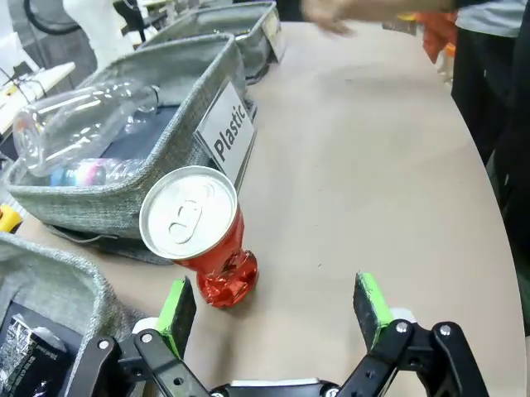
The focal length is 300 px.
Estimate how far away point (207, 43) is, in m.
0.372
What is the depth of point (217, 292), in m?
0.207
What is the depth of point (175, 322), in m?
0.118
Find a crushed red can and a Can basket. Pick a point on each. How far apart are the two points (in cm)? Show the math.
Crushed red can: pixel (192, 225), depth ≈ 14.2 cm
Can basket: pixel (240, 20), depth ≈ 61.7 cm
Gap in the image plane ≈ 44.9 cm
Depth gap = 61.7 − 14.2 = 47.5 cm
Straight-line distance = √(gap in the image plane² + depth gap²) = √(44.9² + 47.5²) = 65.4 cm
